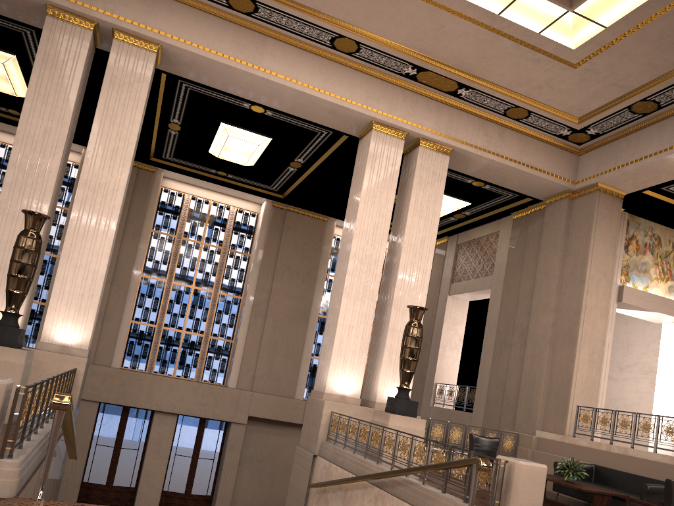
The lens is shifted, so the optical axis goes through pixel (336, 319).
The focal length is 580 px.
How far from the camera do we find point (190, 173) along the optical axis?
1635cm

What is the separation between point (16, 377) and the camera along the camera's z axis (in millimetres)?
7429

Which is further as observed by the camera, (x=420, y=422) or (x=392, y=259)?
(x=392, y=259)

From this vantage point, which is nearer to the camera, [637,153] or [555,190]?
[637,153]

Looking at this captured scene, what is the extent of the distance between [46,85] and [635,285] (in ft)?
41.2

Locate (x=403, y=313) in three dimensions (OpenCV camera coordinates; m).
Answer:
(1.29, -0.12, 11.19)

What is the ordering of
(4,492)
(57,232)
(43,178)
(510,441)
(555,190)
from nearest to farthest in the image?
(4,492) → (43,178) → (510,441) → (555,190) → (57,232)

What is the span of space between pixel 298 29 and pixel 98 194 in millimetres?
4495

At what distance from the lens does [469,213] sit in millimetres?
15759

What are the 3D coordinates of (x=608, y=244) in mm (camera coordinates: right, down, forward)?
(5678, -1578, 12128)

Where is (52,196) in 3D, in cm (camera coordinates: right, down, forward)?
(-452, -197, 923)

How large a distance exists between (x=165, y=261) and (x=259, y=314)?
3.11m

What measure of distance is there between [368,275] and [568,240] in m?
4.83

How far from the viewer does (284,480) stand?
1735cm

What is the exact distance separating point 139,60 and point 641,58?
8.27 m

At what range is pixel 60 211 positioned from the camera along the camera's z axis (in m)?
15.9

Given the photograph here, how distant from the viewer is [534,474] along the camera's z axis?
5.68m

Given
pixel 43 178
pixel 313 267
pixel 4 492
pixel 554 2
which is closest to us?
pixel 4 492

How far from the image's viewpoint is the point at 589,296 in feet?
39.0

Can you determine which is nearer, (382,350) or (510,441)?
(382,350)

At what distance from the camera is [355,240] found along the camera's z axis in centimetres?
1091

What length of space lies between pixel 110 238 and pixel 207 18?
13.7 feet

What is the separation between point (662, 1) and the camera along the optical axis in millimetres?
8151
